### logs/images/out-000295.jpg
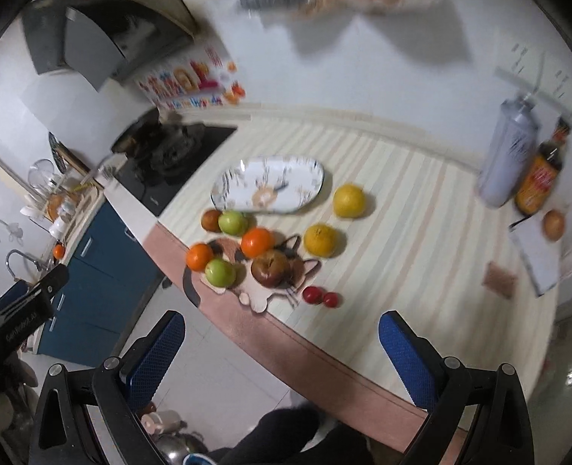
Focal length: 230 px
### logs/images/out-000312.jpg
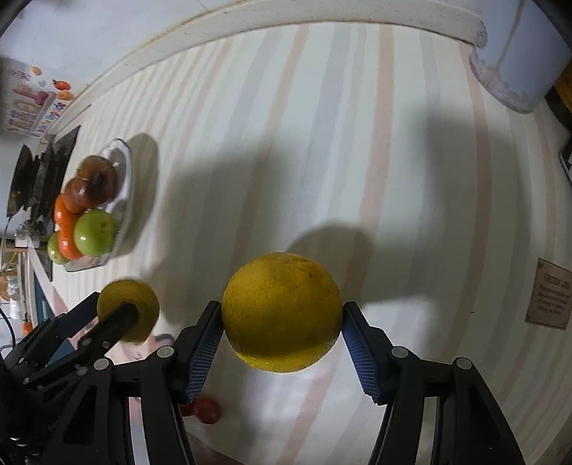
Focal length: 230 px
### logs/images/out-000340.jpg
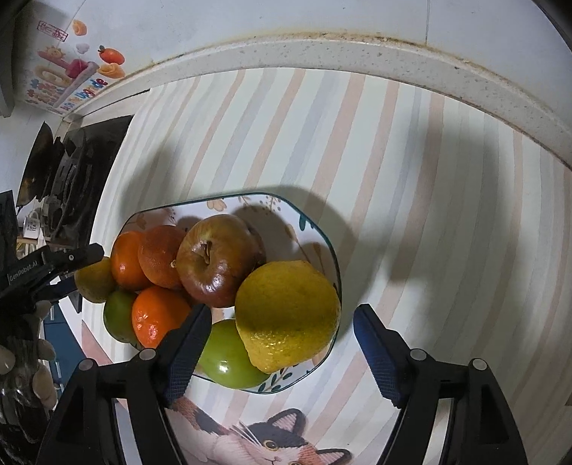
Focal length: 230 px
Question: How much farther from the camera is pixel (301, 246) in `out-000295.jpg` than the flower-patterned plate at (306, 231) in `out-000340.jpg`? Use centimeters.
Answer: 27.2

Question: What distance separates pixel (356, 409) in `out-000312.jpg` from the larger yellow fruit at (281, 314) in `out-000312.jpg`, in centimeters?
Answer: 12.0

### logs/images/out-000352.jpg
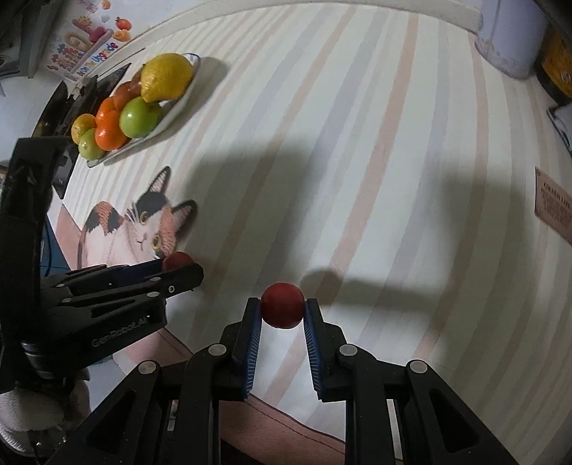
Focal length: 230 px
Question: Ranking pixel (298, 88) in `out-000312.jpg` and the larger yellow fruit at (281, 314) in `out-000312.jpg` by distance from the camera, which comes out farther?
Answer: pixel (298, 88) in `out-000312.jpg`

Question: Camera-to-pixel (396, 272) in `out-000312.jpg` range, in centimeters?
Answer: 13.3

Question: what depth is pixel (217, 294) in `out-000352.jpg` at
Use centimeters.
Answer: 18.5

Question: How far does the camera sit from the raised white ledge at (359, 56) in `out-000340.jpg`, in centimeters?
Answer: 16.5

